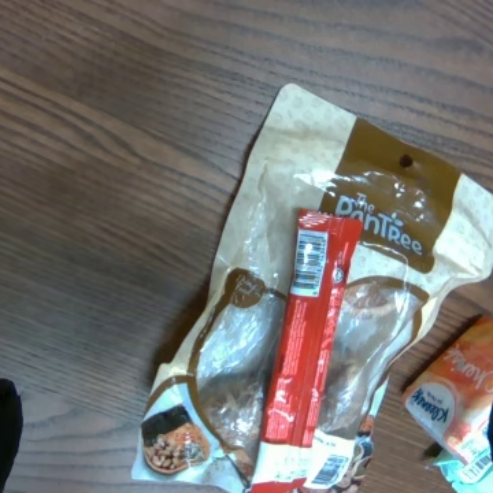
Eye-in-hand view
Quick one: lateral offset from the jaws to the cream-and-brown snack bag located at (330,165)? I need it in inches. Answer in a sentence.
The side offset from the fingertips to the cream-and-brown snack bag located at (330,165) works out to 1.7 inches right.

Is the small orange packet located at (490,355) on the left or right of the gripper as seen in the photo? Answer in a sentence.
Compared with the jaws, the small orange packet located at (490,355) is off to the right.

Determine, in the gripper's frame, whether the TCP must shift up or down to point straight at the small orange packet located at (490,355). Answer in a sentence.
In the tool frame, pointing straight at the small orange packet located at (490,355) requires the gripper to move down.

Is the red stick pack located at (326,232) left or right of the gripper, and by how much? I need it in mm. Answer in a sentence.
The off-center distance of the red stick pack located at (326,232) from the gripper centerline is 39 millimetres right.

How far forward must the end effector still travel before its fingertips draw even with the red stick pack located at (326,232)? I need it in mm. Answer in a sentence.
Ignoring sideways offset, the red stick pack located at (326,232) is ahead of the fingertips along the gripper's axis by 131 millimetres.

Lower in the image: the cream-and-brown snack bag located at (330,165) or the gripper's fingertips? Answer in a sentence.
The gripper's fingertips are lower in the image.

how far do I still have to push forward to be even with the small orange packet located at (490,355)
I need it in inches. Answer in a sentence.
Counting only the direction the gripper points, the small orange packet located at (490,355) is ahead of the jaw tips by 5.0 inches.

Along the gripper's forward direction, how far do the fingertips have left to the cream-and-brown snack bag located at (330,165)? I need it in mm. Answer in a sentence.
The along-axis distance from the fingertips to the cream-and-brown snack bag located at (330,165) works out to 155 millimetres.

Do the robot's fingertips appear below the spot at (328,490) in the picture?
No.

